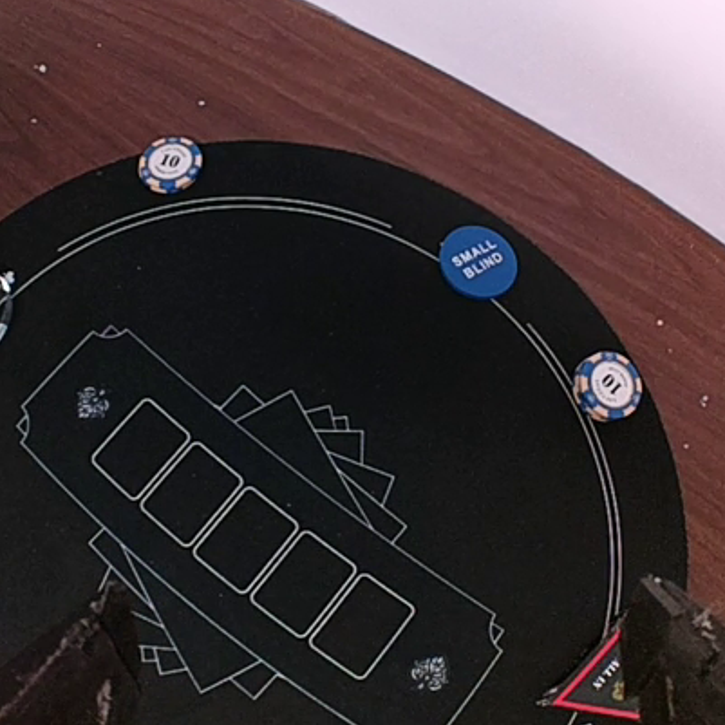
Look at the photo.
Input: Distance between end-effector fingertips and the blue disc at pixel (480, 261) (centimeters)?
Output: 29.0
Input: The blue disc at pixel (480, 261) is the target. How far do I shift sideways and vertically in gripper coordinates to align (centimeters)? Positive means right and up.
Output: (5.9, -3.7)
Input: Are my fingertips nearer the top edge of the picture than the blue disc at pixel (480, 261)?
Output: no
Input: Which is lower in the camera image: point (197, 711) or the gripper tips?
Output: point (197, 711)
